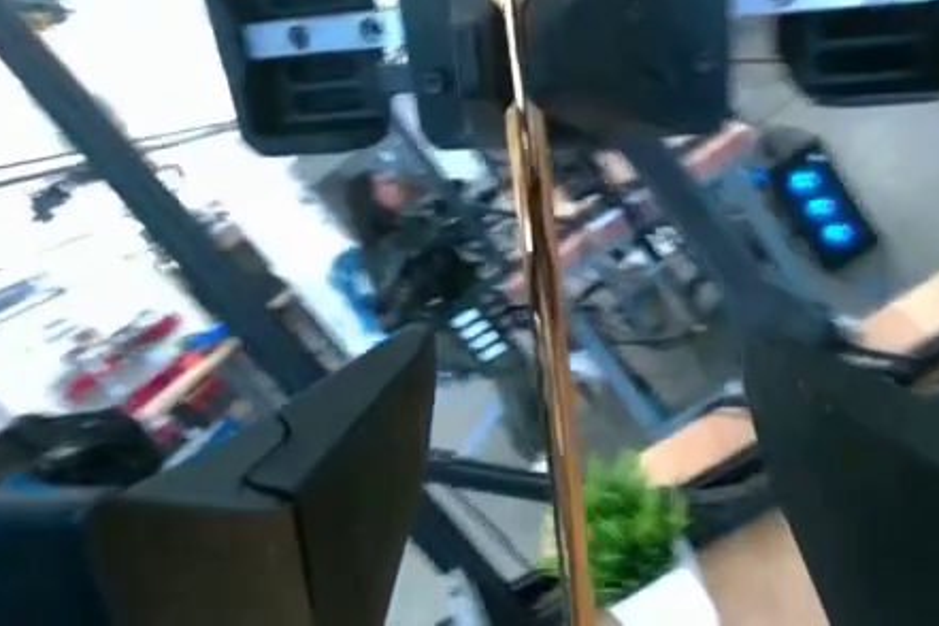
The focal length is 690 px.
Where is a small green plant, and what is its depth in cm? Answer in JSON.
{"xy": [637, 512], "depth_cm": 53.0}
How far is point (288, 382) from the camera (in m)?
0.60
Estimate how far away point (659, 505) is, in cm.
53.8
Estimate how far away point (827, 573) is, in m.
0.08
